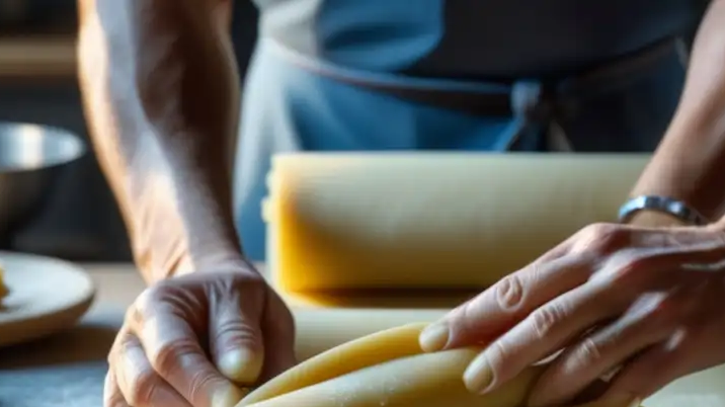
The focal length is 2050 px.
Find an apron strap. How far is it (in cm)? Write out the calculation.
Pixel: (502, 96)
Edges: (268, 41), (686, 62)
Span in the image = √((686 − 268)² + (62 − 41)²) = 419 px
True span ≈ 32.0 cm
Depth = focal length × true span / span in the image = 2050 × 32.0 / 419 = 156.6 cm
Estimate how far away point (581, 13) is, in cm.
154.4
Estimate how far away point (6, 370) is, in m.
1.376
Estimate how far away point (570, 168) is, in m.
1.499
